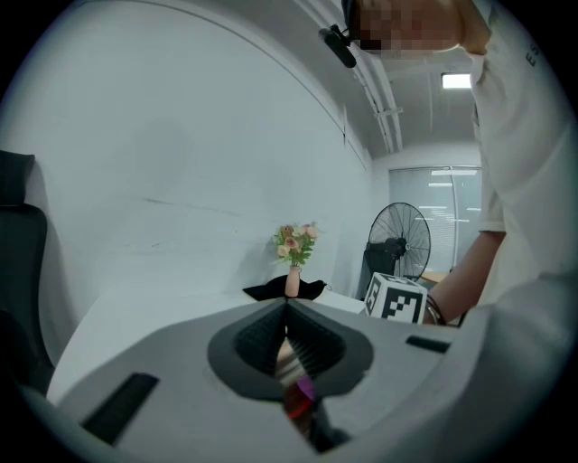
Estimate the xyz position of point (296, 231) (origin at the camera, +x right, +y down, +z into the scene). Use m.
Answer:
(0.026, -0.004, 0.469)

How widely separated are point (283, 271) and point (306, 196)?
18.14 inches

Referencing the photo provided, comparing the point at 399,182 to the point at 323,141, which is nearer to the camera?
the point at 323,141

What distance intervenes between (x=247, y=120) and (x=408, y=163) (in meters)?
2.667

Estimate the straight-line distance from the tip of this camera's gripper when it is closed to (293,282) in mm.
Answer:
477

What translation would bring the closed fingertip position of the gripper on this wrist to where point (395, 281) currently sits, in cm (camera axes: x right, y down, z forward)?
(12.7, 1.0, 3.3)

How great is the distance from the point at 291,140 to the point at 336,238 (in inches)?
32.82

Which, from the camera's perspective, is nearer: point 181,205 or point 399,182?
point 181,205

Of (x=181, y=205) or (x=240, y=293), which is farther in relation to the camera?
(x=240, y=293)

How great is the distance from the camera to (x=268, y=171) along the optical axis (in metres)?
0.600

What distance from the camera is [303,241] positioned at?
1.590 ft

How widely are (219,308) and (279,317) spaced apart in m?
0.397

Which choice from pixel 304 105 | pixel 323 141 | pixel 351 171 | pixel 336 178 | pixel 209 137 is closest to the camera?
pixel 209 137

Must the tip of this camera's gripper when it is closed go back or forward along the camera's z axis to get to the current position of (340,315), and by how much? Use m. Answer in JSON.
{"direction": "back", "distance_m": 0.032}

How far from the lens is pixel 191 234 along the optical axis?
397mm

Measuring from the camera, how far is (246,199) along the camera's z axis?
533mm

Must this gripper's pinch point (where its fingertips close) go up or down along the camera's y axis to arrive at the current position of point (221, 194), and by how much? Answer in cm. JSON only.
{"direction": "up", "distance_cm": 19.0}

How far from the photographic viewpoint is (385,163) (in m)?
2.026

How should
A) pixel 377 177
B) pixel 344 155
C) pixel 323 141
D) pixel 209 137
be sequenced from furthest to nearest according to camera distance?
1. pixel 377 177
2. pixel 344 155
3. pixel 323 141
4. pixel 209 137

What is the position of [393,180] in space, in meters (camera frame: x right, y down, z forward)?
(1.825, -0.906, 1.965)

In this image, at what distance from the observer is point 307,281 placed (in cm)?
88.1

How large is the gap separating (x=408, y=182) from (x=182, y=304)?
117.08 inches

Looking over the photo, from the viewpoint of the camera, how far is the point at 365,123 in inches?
76.44

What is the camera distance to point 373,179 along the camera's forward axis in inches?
84.91

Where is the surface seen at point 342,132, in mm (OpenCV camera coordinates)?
(574, -1067, 1215)

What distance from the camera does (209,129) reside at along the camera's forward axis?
39.1cm

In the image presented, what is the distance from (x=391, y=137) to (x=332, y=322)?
9.086ft
